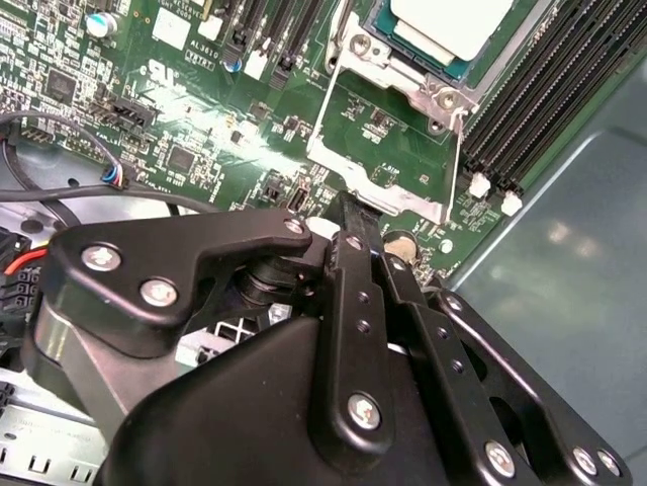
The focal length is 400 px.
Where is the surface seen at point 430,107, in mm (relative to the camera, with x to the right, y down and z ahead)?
(49, -60, 180)

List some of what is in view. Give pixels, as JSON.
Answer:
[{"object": "cpu cover", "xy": [390, 189]}]

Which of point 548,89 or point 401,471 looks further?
point 548,89

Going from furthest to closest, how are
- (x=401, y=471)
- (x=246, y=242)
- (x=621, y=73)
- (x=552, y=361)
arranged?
(x=621, y=73) > (x=552, y=361) > (x=246, y=242) > (x=401, y=471)

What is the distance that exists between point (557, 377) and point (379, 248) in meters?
0.09

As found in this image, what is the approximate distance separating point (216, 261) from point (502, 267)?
0.16 metres

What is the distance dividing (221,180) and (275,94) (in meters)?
0.05

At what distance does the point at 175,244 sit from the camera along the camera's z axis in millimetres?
82

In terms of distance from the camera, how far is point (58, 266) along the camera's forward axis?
0.07 meters

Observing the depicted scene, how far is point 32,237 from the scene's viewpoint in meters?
0.22

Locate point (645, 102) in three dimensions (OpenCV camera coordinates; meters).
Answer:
(0.137, -0.058, 0.168)

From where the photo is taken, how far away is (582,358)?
14.7 centimetres

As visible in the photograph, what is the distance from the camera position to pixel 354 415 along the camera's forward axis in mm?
61

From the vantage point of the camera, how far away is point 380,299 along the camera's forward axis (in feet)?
0.32

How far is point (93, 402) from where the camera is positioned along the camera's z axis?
0.07 meters

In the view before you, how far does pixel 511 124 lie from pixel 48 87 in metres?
0.21

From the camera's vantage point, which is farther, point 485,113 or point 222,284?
point 485,113

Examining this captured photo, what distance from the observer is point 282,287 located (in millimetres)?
117
